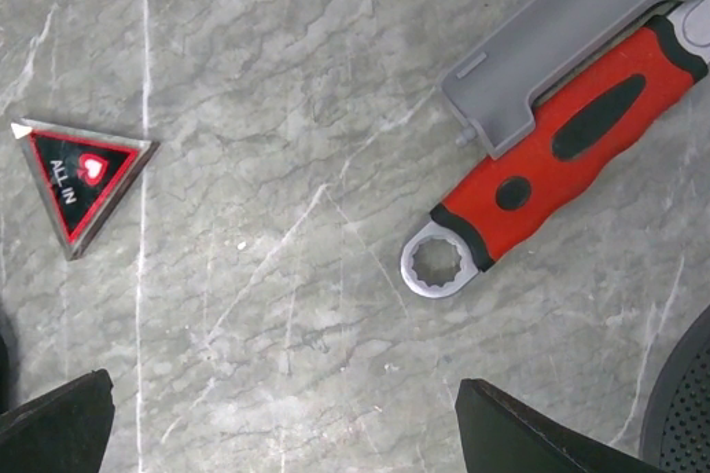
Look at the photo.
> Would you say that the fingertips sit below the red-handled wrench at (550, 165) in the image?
Yes.
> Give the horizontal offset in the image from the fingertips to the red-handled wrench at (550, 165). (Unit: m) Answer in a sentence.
With respect to the gripper tips, the lateral displacement of the red-handled wrench at (550, 165) is 0.100 meters to the right.
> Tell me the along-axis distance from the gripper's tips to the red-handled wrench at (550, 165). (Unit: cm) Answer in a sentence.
Along the gripper's pointing direction, the red-handled wrench at (550, 165) lies ahead of the fingertips by 10.9 centimeters.
